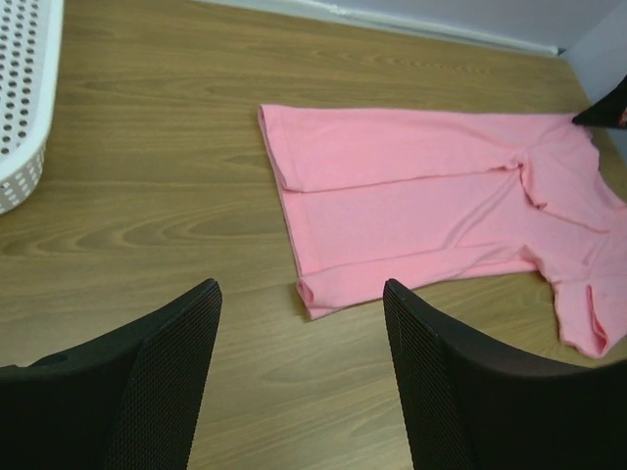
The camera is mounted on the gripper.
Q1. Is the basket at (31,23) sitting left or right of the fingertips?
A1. left

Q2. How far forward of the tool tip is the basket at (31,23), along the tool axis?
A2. roughly 32.2 cm

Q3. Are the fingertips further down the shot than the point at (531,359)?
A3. no

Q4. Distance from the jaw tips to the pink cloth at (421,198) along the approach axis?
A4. roughly 26.2 cm

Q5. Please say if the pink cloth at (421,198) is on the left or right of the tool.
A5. right

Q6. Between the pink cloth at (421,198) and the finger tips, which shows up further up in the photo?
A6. the pink cloth at (421,198)

